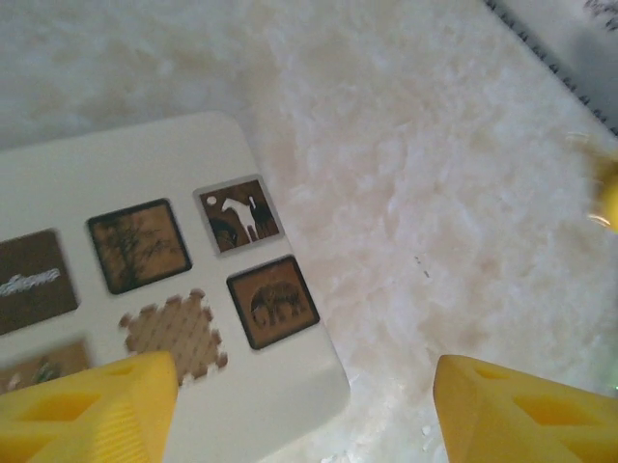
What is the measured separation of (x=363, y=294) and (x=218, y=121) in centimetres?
17.1

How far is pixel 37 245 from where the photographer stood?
166mm

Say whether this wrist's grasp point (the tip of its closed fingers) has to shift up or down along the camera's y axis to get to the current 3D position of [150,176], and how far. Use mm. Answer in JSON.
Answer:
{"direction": "up", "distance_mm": 64}

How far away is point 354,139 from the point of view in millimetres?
338

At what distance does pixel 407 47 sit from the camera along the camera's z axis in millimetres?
390

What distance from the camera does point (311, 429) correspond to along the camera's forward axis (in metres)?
0.182

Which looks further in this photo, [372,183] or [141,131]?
[372,183]

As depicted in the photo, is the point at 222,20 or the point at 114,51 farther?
the point at 222,20

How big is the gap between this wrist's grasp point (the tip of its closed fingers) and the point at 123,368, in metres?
0.042

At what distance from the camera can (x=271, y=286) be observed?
0.194 m

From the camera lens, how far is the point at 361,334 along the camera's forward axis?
11.46 inches

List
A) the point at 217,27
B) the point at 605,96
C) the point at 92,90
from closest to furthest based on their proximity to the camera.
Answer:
the point at 92,90 → the point at 217,27 → the point at 605,96

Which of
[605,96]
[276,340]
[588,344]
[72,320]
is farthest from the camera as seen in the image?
[605,96]

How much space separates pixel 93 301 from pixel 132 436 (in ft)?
0.368

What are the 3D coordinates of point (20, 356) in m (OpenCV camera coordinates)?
(-0.116, 0.050, 0.154)

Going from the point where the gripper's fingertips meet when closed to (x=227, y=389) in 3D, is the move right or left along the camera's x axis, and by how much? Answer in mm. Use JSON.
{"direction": "left", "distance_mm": 36}

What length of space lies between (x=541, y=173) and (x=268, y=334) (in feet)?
1.182

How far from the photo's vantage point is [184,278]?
182 mm

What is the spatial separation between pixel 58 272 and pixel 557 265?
1.353 ft

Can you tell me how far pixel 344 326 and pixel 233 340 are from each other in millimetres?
127

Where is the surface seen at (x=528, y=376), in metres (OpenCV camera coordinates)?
(0.047, 0.029, 0.078)

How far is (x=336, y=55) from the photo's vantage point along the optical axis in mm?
358

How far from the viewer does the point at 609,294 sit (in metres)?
0.380

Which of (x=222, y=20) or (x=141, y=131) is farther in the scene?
(x=222, y=20)

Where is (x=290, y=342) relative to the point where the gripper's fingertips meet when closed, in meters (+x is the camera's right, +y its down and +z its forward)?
(-0.007, 0.020, 0.096)

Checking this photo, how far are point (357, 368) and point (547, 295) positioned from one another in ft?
0.681

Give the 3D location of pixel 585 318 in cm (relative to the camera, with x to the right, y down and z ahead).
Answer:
(27.3, 8.1, 36.2)
